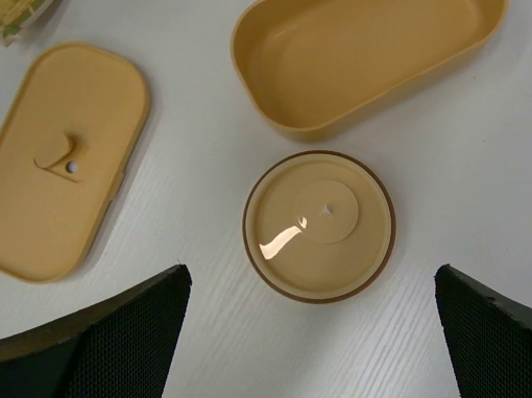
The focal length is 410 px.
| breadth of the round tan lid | 109 mm |
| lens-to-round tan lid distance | 296 mm |
